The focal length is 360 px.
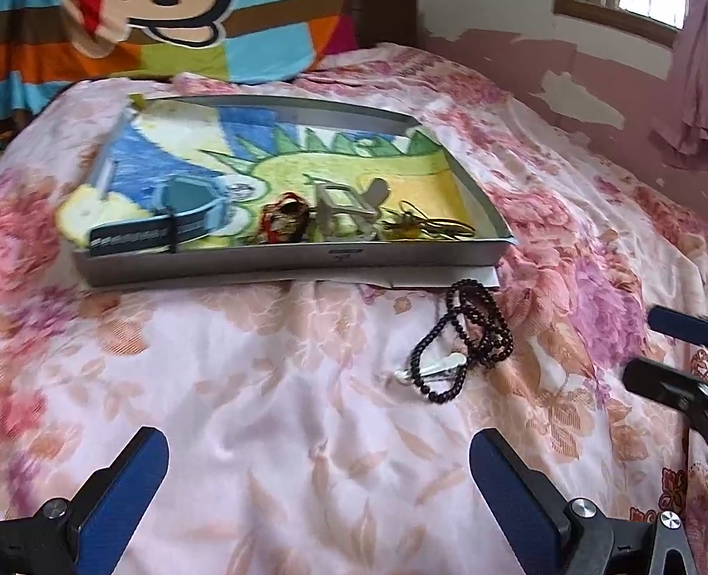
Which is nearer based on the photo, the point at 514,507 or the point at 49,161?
the point at 514,507

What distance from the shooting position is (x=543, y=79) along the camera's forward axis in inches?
42.40

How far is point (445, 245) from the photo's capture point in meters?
0.278

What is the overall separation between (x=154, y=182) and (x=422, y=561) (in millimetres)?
328

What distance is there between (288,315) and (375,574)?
15.1 cm

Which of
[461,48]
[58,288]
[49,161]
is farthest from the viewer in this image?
[461,48]

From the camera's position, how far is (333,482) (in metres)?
0.152

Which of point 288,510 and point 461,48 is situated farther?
point 461,48

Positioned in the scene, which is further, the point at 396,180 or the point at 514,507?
the point at 396,180

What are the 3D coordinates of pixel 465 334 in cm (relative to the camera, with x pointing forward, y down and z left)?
(25.7, 3.3, -8.3)

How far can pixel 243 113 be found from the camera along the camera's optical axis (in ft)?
1.219

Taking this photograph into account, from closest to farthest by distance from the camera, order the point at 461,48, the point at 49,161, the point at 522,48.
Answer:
1. the point at 49,161
2. the point at 522,48
3. the point at 461,48

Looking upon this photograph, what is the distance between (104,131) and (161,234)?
26.3cm

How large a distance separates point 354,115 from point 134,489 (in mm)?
450

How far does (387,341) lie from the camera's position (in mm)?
236

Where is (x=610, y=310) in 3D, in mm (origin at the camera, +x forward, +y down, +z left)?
(284, 14, -246)

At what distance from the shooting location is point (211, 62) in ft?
3.156

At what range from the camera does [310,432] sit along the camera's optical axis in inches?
6.62

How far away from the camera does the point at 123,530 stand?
6.1 centimetres

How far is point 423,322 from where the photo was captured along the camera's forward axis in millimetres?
257

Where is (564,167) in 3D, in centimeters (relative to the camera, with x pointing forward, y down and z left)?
(66.6, -27.0, -45.9)

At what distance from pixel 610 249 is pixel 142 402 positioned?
0.491 metres

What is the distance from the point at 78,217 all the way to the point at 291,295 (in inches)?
6.28
